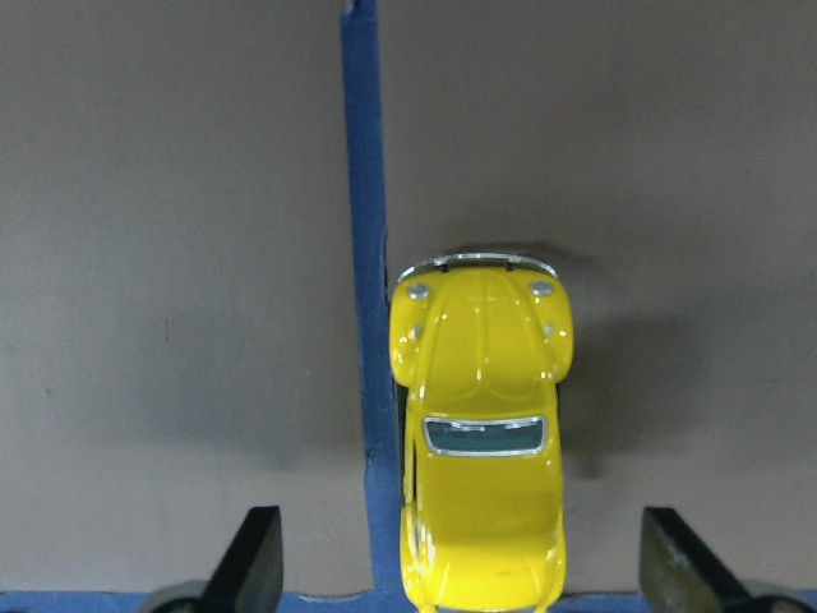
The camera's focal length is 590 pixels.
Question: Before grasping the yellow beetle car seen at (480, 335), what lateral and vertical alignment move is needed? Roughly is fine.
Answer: Right 0 centimeters, up 5 centimeters

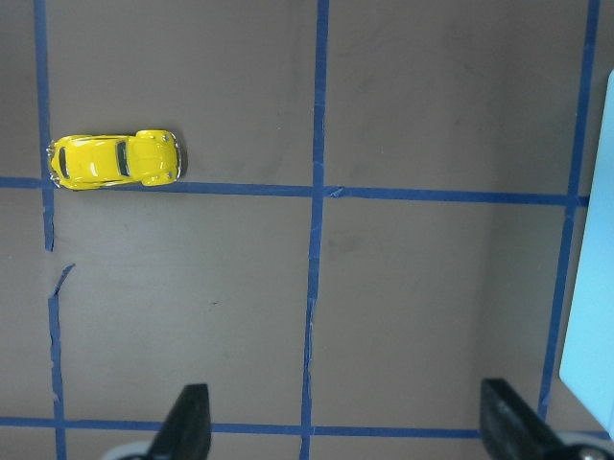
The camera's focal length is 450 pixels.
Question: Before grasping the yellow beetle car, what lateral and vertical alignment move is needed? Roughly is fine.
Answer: Left 20 centimeters, up 9 centimeters

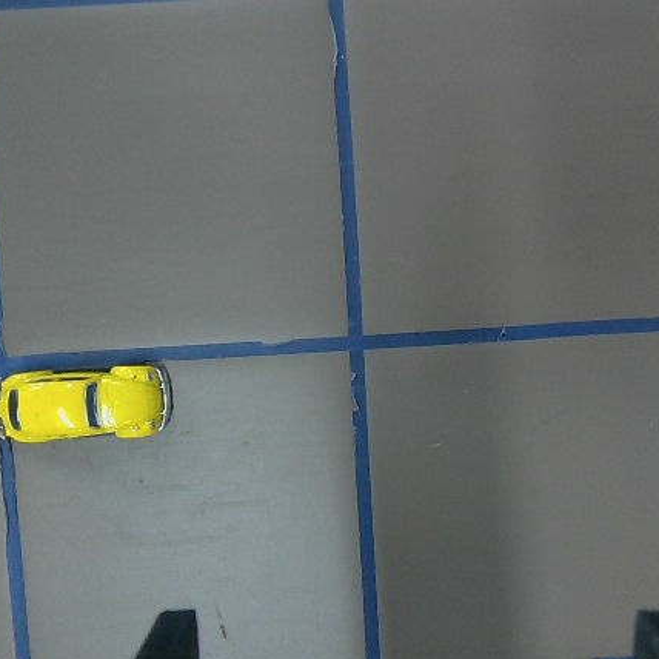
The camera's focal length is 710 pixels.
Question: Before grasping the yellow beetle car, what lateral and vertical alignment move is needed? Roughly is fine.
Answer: Left 16 centimeters, up 0 centimeters

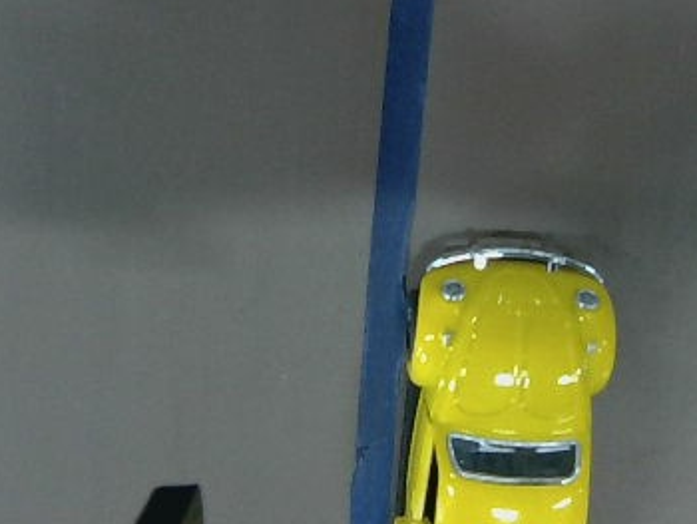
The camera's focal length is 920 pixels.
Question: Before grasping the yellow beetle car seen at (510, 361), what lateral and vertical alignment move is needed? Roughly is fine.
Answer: Right 1 centimeter, up 1 centimeter

